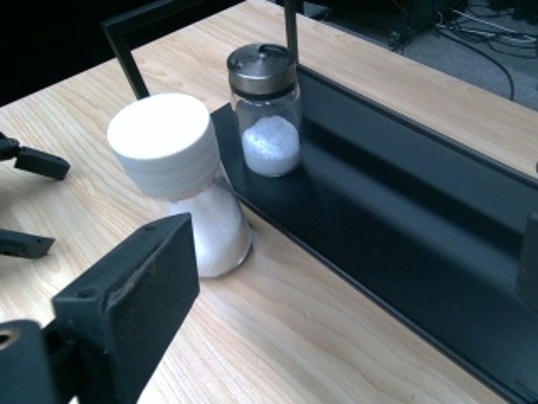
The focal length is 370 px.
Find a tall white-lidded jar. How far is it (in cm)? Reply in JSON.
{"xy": [162, 130], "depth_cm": 20.1}
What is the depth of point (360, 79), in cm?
47.6
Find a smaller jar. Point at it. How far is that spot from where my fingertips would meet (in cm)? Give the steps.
Where the fingertips would meet: at (349, 223), depth ≈ 11.2 cm
Smaller jar: at (259, 63), depth ≈ 28.0 cm
Forward = object depth - fingertip depth = 28.0 - 11.2 = 16.8 cm
Right of the fingertips ≈ -5.6 cm
Down from the fingertips ≈ -11.3 cm
Straight-line distance = √(forward² + right² + down²) = √(16.8² + (-5.6)² + (-11.3)²) = 21.0 cm
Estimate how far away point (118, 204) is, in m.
0.343
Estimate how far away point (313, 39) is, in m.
0.544
